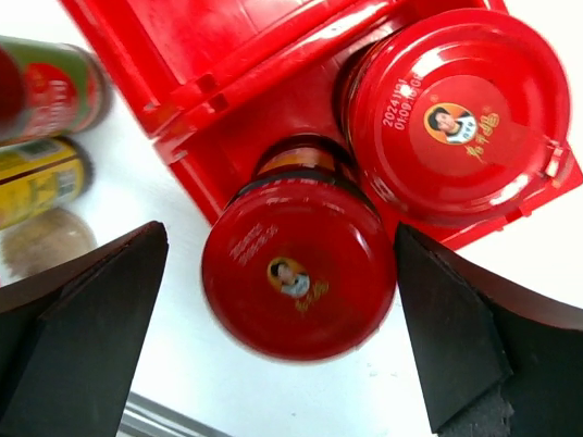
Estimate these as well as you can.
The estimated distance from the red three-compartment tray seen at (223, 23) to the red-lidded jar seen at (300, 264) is seven inches.
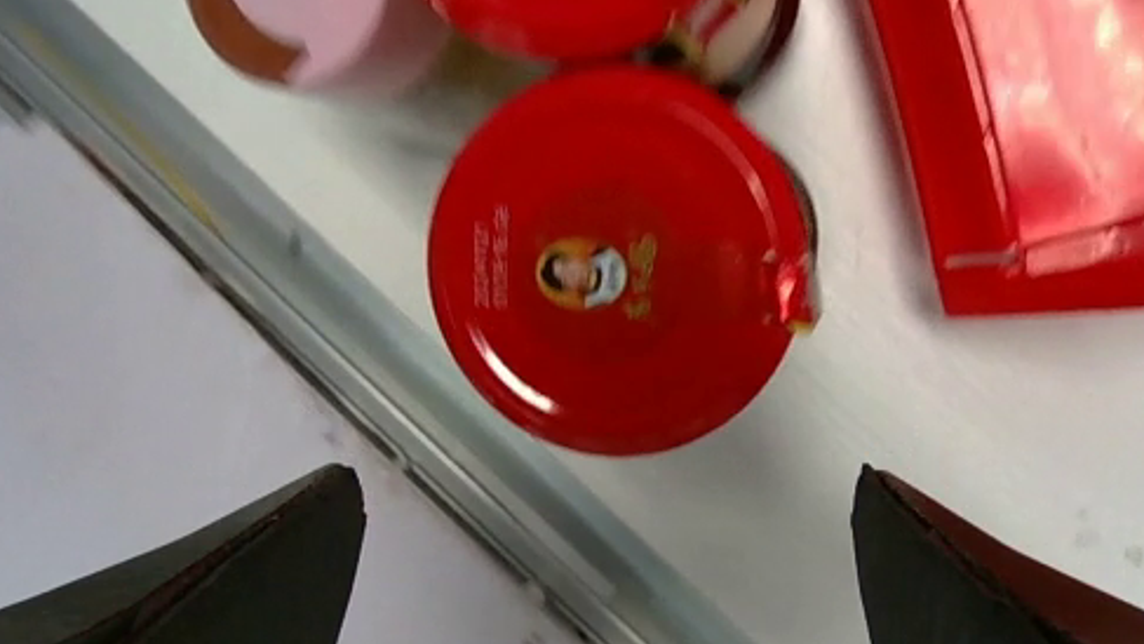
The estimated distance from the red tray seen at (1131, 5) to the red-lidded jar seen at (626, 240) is seven inches.
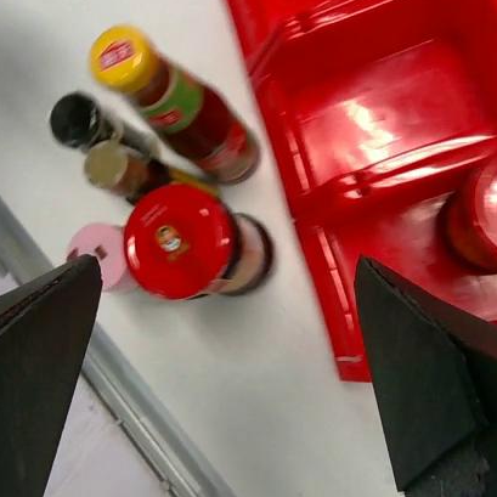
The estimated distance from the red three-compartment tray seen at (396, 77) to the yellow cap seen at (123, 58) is nine inches.
